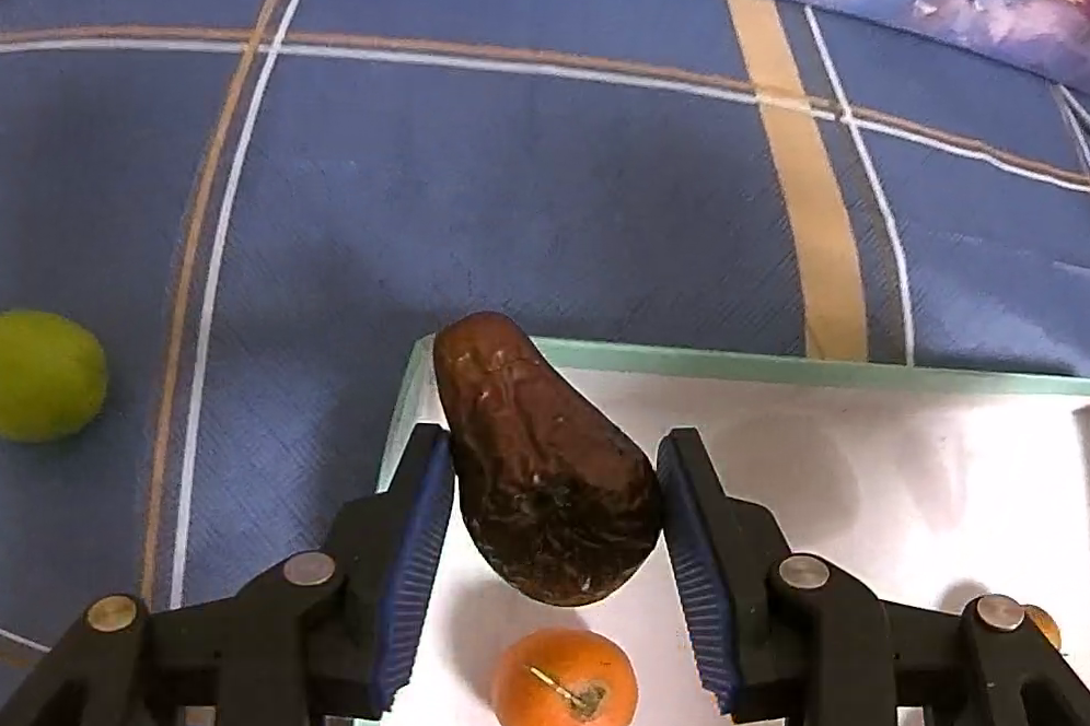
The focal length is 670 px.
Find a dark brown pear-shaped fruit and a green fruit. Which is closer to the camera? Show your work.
Dark brown pear-shaped fruit: pixel (557, 495), depth ≈ 10.1 cm
Green fruit: pixel (34, 372), depth ≈ 14.3 cm
Comparison: 10.1 < 14.3
Closer: dark brown pear-shaped fruit
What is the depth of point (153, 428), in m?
0.169
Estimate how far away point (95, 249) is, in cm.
18.7
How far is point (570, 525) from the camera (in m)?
0.099
